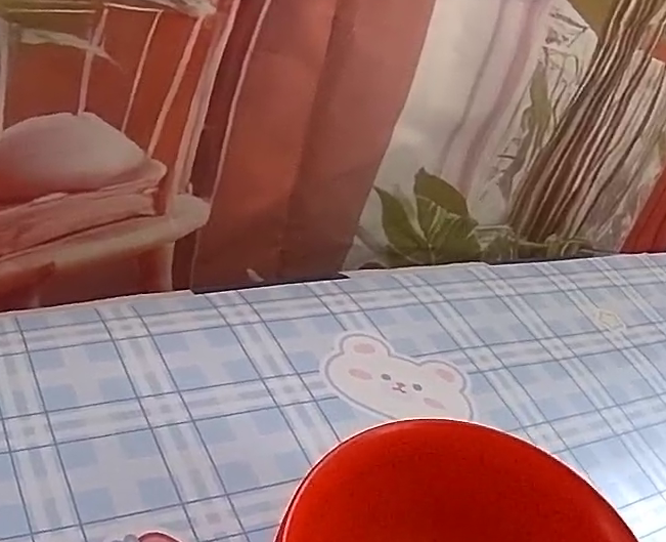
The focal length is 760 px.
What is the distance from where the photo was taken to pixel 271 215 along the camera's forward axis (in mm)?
481

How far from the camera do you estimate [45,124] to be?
1.162 feet

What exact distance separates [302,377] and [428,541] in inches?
4.53

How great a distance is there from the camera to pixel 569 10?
0.468 meters

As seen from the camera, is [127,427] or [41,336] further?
[41,336]

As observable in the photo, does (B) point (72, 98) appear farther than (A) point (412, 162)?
No

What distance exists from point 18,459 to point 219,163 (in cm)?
24.4

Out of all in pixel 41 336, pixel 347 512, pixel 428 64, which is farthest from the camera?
pixel 428 64

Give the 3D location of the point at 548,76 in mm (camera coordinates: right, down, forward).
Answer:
(148, -137, 496)

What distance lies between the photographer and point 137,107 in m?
0.380

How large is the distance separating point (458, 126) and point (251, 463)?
313mm

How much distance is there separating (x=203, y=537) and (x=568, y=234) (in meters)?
0.471

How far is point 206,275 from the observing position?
1.584ft

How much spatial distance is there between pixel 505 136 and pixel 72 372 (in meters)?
0.360

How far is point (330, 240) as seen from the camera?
51.6 centimetres

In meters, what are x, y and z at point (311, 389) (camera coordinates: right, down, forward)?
(-0.008, 0.046, 0.295)

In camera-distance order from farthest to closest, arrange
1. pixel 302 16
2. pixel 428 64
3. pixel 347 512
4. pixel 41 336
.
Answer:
pixel 428 64, pixel 302 16, pixel 41 336, pixel 347 512

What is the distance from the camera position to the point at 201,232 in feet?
1.506

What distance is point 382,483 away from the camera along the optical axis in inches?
7.53

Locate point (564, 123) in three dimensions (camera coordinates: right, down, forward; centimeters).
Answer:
(17.0, -11.2, 53.5)

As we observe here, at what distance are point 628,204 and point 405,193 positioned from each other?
227 millimetres

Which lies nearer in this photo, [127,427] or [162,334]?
[127,427]

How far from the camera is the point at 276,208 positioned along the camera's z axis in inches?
18.85
